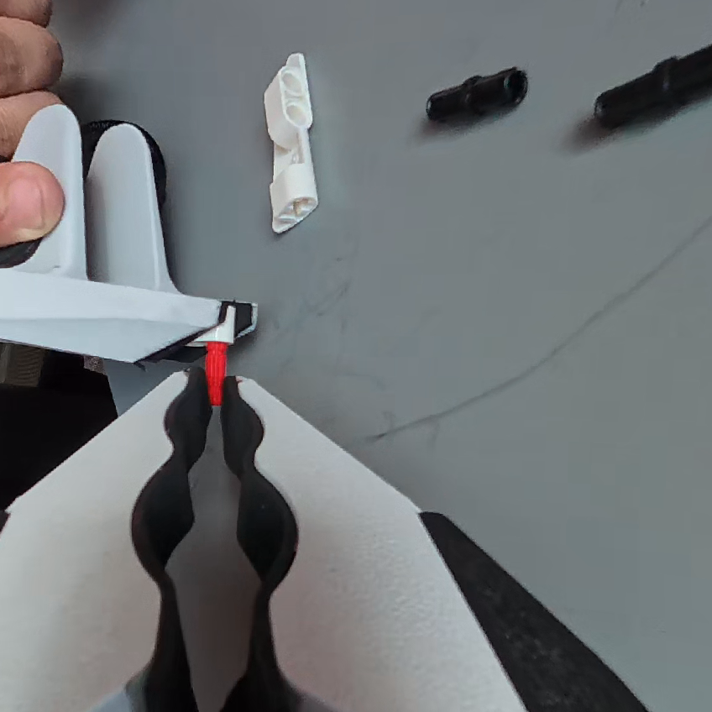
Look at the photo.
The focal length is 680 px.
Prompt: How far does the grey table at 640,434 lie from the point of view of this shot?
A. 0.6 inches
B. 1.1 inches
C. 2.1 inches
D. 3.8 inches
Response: D

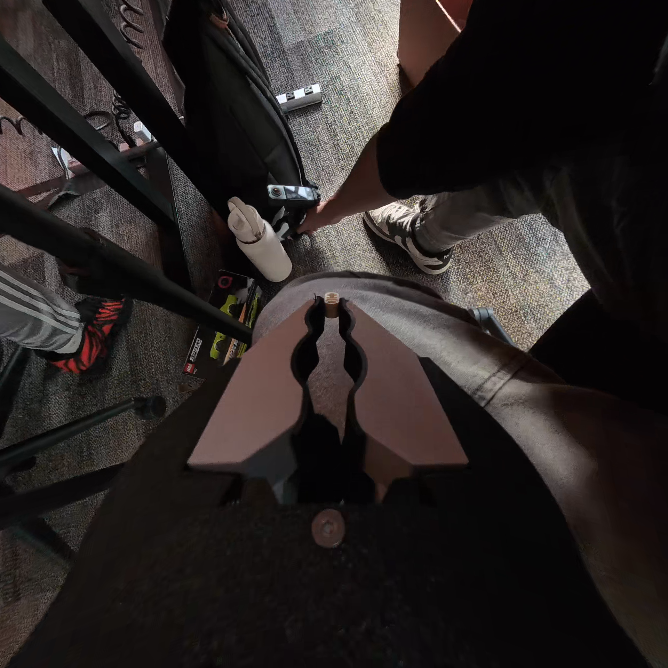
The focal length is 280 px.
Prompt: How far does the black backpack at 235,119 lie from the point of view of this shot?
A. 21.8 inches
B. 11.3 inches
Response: A

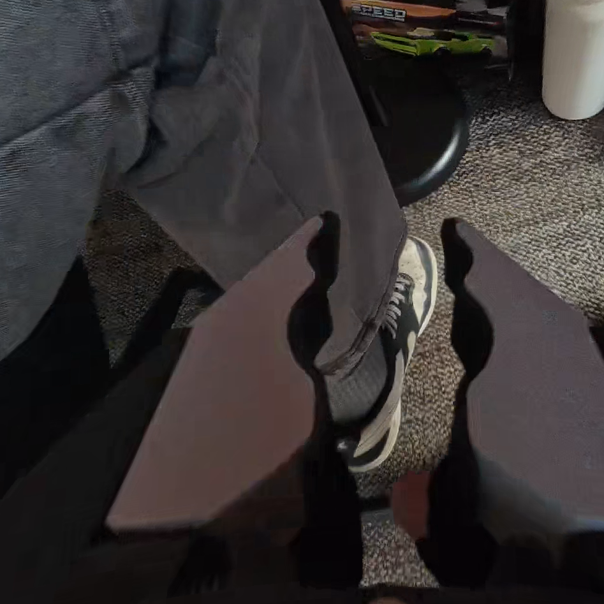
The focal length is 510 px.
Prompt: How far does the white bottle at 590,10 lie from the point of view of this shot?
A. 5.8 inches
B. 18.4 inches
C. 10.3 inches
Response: B

